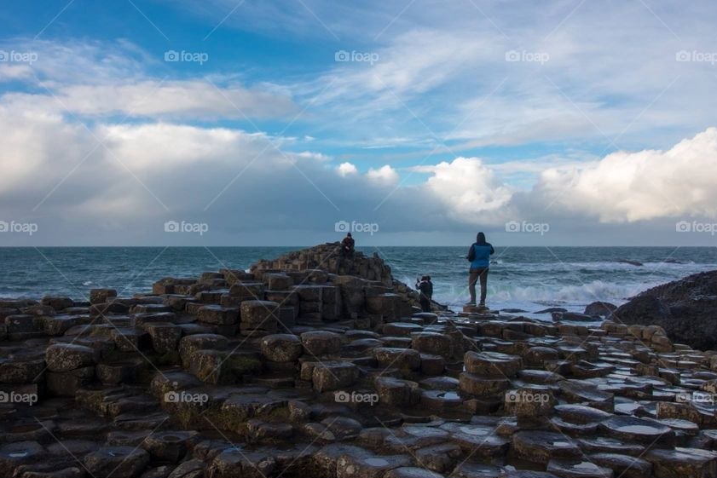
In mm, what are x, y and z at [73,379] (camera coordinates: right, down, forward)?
(-4106, 2031, 8018)

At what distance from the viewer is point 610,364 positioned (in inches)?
446

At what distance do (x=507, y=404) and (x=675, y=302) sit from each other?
16.5 metres

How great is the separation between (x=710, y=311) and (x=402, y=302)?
457 inches

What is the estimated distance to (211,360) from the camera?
812 cm

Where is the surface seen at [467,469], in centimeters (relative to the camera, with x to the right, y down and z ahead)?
(107, 226, 557)

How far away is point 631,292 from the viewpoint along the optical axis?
38.9 meters

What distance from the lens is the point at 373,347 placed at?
9657 millimetres

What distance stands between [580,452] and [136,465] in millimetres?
4603

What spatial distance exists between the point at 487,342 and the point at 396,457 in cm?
608

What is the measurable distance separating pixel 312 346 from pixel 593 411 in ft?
13.4

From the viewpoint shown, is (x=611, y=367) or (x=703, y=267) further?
(x=703, y=267)

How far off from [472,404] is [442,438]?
4.76 ft

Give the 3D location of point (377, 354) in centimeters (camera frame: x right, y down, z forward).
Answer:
(29, 185, 899)

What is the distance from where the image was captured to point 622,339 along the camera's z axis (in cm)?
1510

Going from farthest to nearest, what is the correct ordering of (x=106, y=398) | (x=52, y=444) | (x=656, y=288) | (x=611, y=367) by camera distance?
(x=656, y=288) → (x=611, y=367) → (x=106, y=398) → (x=52, y=444)

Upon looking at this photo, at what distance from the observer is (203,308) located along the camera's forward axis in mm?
9956

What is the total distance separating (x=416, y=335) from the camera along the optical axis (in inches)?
396

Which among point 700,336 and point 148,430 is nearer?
point 148,430

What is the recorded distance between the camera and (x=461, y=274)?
5312 cm

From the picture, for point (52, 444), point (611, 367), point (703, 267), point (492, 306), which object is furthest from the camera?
point (703, 267)

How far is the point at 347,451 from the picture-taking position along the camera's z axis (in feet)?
19.7

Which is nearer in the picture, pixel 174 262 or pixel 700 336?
pixel 700 336
